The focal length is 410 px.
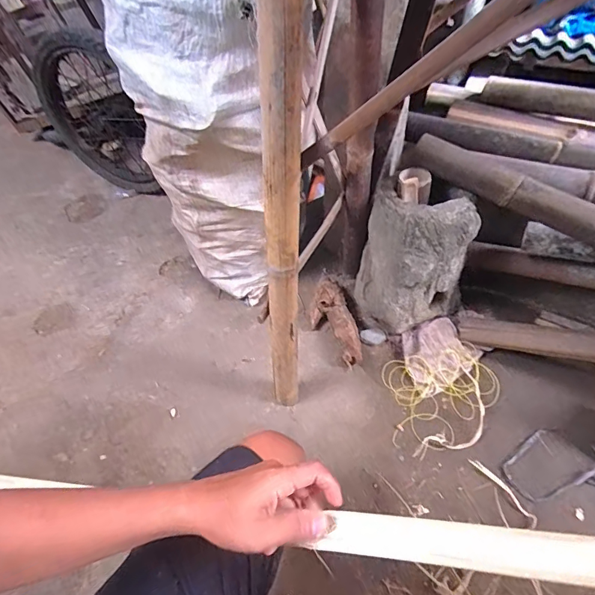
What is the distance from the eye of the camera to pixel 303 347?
42.36 inches

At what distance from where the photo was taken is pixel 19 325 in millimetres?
1185

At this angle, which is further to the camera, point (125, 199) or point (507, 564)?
point (125, 199)

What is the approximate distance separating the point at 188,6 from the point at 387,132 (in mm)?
422

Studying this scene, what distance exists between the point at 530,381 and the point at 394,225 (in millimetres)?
513

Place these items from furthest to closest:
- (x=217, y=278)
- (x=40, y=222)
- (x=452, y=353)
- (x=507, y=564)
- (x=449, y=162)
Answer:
(x=40, y=222) → (x=217, y=278) → (x=452, y=353) → (x=449, y=162) → (x=507, y=564)

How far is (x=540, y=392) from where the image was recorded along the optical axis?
3.229 feet

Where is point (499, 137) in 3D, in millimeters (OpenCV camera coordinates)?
(521, -413, 1064)

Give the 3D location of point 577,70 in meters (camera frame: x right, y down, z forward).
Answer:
(0.918, -0.743, 1.352)

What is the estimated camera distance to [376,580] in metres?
0.757

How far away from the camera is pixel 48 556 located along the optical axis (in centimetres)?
35.8

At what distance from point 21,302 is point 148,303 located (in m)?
0.404

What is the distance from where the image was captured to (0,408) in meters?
1.018

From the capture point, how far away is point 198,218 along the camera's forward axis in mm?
1020

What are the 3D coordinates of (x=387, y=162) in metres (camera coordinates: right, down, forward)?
(0.223, -0.332, 1.017)

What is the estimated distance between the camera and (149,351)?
1.107 meters

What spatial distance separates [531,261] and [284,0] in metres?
0.879

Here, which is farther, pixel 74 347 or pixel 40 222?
pixel 40 222

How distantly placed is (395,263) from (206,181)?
0.465m

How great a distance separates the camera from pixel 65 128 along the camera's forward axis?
1.557m

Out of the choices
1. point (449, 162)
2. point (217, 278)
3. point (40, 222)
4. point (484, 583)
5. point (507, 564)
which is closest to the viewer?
point (507, 564)

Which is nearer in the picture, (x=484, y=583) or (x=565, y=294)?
(x=484, y=583)

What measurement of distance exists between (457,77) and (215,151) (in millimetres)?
1103
